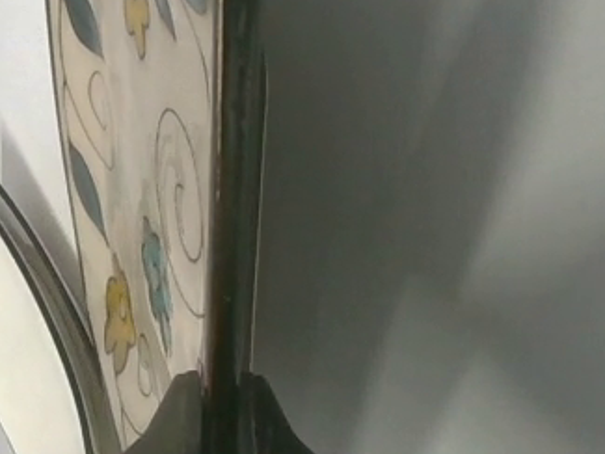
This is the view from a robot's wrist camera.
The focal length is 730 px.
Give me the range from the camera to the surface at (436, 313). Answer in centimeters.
About 16.4 centimeters
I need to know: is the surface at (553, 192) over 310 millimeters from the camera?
No
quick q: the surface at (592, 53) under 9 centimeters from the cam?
No
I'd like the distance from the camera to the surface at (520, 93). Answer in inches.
About 5.5 inches
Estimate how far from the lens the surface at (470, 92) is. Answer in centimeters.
About 14.6 centimeters
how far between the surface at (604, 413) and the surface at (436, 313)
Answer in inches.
About 1.6 inches
